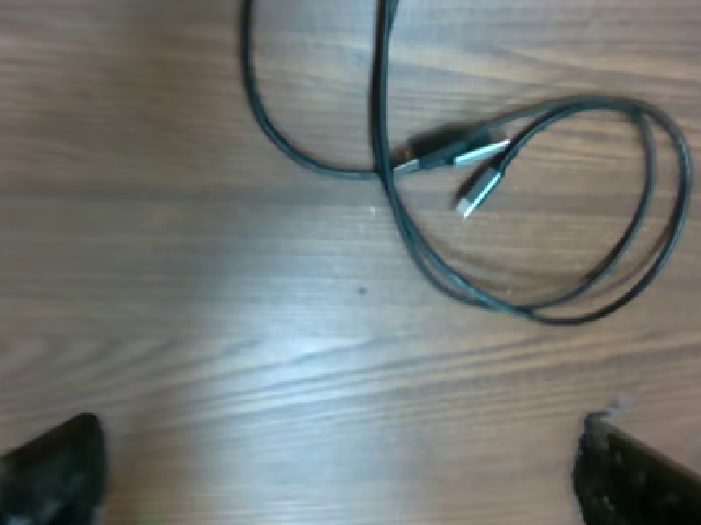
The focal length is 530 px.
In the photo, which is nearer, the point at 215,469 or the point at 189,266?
the point at 189,266

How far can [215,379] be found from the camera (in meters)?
0.312

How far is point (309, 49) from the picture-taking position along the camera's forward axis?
0.241m

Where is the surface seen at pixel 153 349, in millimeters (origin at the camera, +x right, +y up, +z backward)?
(-112, -49, -298)

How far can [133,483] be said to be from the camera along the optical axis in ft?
1.115

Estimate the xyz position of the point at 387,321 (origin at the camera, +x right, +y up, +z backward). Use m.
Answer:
(0.021, -0.035, -0.309)

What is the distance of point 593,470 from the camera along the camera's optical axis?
88 millimetres

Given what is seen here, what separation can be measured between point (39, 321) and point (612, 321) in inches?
13.20

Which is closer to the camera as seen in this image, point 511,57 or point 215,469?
point 511,57

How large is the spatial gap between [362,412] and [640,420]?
199 millimetres

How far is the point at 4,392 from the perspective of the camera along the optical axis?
0.979 feet

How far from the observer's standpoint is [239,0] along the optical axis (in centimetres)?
22.9

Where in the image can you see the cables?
(380, 64)

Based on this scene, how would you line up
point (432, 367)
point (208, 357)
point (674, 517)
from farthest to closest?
1. point (432, 367)
2. point (208, 357)
3. point (674, 517)

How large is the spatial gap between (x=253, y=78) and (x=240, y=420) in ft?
0.668

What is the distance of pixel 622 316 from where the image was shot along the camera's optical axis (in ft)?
1.077

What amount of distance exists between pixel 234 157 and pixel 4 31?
11.0 cm

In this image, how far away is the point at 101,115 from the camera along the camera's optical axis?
0.242m
